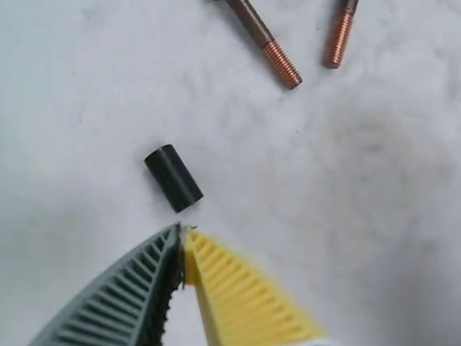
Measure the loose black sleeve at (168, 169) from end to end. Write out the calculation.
Actual size: about 3.5 cm
Opposite edges: (156, 149), (190, 205)
Size in pixels = sqrt((190 - 156)^2 + (205 - 149)^2) = 66 px
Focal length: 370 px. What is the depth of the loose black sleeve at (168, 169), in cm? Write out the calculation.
Depth = focal length * actual size / size in pixels = 370 * 3.5 / 66 = 19.6 cm
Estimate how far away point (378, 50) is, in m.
0.20
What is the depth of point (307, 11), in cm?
20.5
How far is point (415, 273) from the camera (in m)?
0.20
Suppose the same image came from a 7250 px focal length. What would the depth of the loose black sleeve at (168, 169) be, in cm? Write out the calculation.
Depth = focal length * actual size / size in pixels = 7250 * 3.5 / 66 = 384.5 cm
